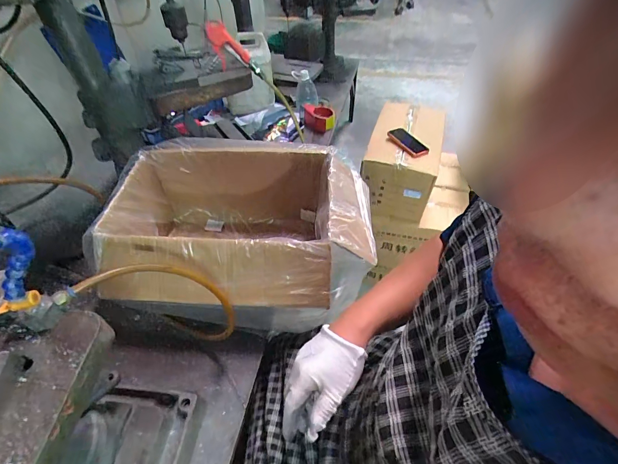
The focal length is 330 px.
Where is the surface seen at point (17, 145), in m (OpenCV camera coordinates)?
(-0.955, -0.284, 1.076)

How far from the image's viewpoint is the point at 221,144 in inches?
31.78

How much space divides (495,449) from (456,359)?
3.17 inches

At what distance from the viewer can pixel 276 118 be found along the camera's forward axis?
3.912 ft

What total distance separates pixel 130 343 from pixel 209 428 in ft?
0.900

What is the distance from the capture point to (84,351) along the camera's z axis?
34.8 centimetres

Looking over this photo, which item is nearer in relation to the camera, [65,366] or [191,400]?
[65,366]

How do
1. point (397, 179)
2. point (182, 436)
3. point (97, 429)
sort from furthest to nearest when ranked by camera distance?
point (397, 179) > point (182, 436) > point (97, 429)

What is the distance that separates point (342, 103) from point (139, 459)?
179.8 cm

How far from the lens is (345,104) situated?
6.212 ft

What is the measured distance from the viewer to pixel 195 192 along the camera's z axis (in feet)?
2.776

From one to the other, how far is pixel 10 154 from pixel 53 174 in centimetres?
14.2

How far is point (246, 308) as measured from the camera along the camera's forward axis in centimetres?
60.3

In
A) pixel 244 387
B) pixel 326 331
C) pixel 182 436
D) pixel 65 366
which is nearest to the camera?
pixel 65 366

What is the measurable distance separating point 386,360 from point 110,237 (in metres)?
0.515

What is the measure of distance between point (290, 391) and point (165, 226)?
58.9 cm

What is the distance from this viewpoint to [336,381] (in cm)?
38.0

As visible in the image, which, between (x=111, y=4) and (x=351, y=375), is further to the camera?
(x=111, y=4)

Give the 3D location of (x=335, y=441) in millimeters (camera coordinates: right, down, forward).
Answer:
(38, 304, 475)

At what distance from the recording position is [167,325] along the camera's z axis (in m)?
0.702

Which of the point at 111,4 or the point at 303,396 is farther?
the point at 111,4

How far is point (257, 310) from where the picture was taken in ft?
2.003

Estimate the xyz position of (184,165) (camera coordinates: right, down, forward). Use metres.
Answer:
(-0.297, -0.159, 0.779)
